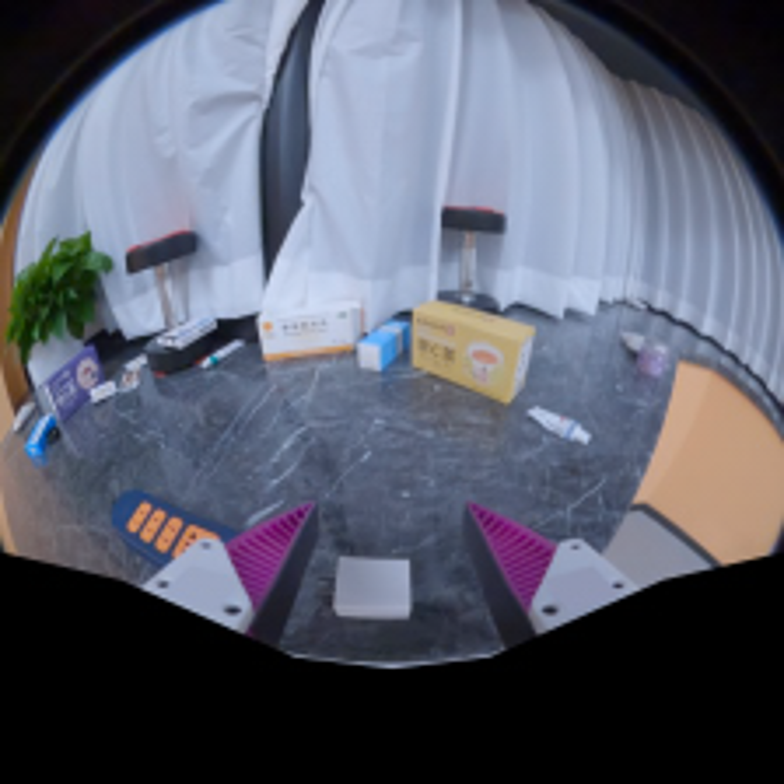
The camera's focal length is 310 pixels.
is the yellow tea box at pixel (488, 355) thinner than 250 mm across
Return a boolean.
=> true
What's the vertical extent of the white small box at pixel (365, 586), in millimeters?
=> about 28 mm
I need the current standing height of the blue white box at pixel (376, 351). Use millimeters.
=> about 42 mm
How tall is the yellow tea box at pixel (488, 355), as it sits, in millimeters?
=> about 100 mm
